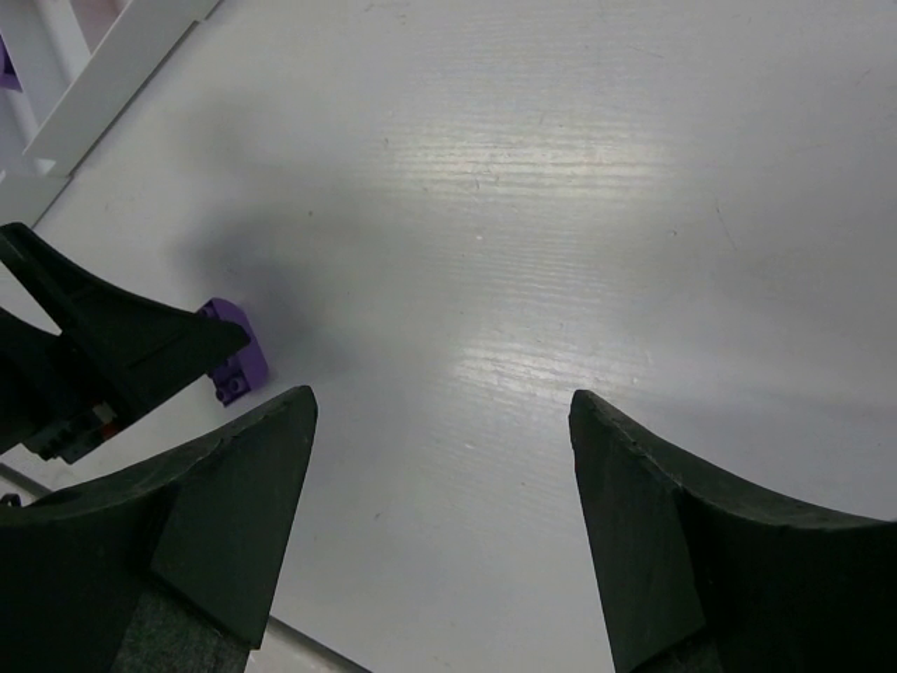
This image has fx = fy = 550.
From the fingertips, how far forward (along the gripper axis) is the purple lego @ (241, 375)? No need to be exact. 111 millimeters
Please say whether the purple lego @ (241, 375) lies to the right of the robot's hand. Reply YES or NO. NO
